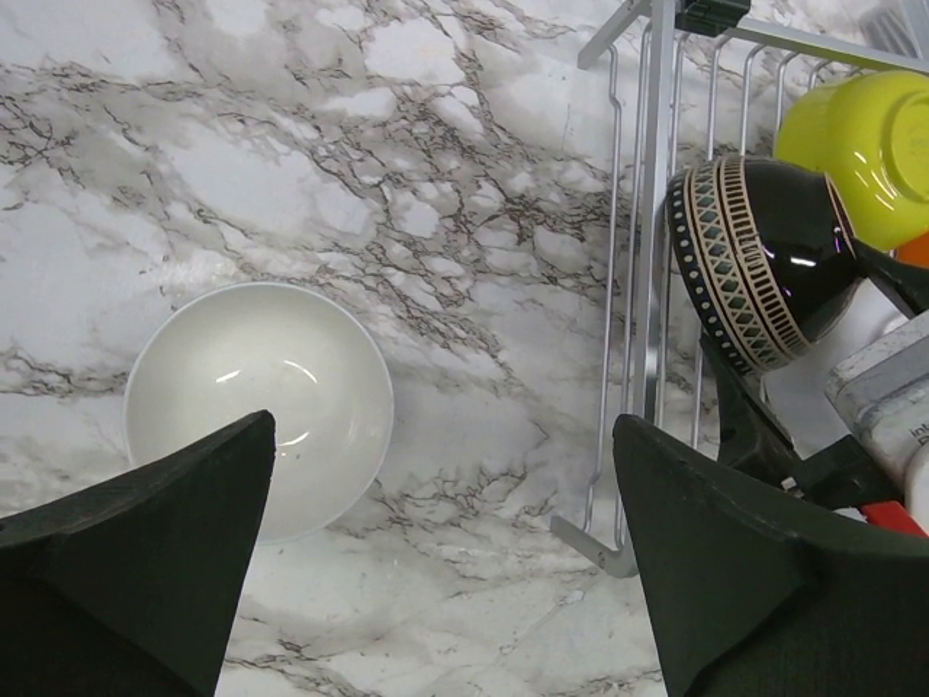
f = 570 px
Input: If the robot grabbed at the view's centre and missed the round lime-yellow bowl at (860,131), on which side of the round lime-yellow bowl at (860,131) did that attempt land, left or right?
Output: left
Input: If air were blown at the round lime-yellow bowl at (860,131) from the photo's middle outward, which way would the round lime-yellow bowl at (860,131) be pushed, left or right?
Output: right
